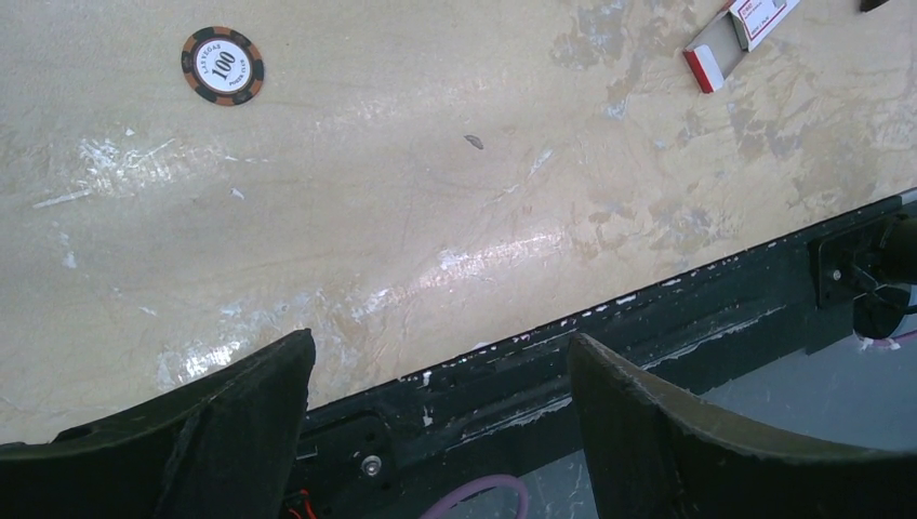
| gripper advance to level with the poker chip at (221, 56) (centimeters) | 16.6 |
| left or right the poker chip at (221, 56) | left |
